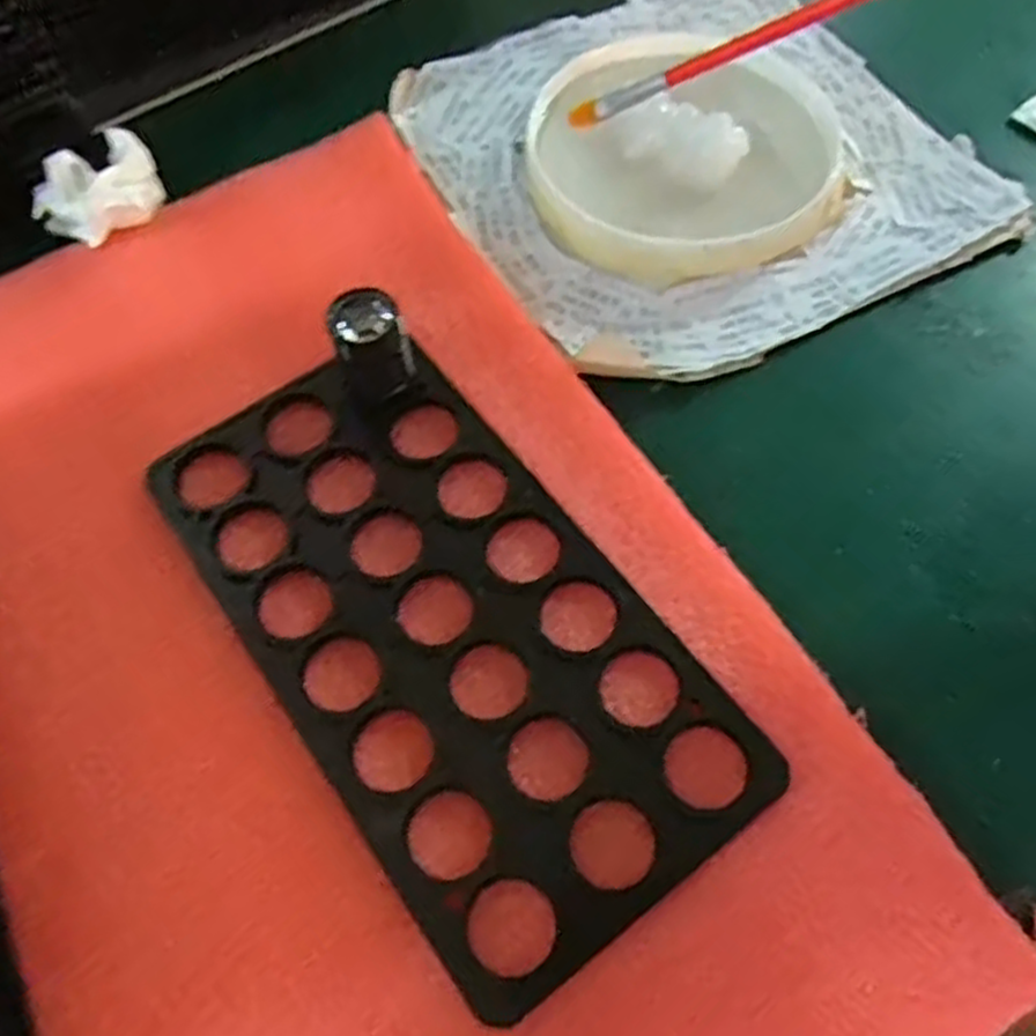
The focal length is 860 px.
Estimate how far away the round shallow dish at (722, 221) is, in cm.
34.1
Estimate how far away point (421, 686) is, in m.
0.251
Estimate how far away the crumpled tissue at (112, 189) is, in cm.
33.1
